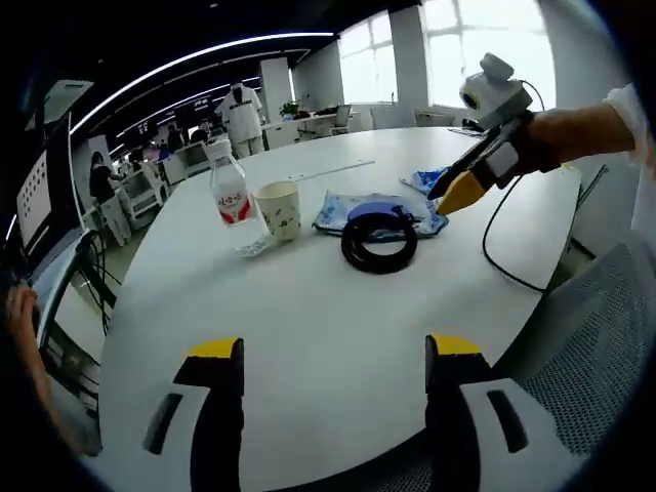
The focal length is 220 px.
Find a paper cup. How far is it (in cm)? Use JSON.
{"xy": [277, 199], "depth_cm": 28.7}
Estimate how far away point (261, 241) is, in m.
0.32
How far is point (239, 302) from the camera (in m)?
0.25
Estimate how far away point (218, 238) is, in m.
0.38
